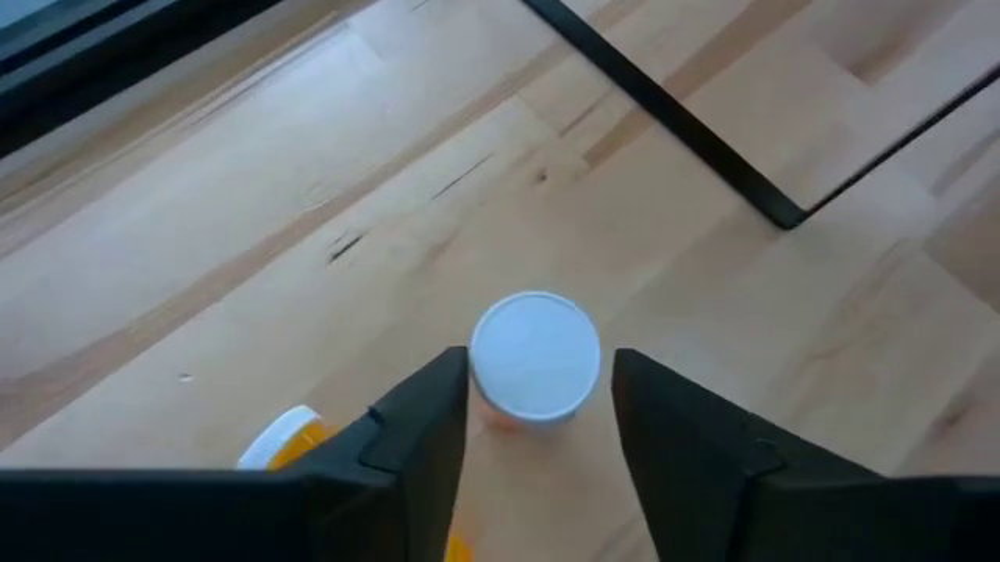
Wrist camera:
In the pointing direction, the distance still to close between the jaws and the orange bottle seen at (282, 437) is 0.6 inches.
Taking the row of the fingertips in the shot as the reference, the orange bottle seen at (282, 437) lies below it.
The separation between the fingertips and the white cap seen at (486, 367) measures 0.8 inches.
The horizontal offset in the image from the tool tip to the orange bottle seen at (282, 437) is 2.7 inches left.
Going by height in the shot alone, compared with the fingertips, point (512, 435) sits lower.
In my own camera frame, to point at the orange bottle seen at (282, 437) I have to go down.
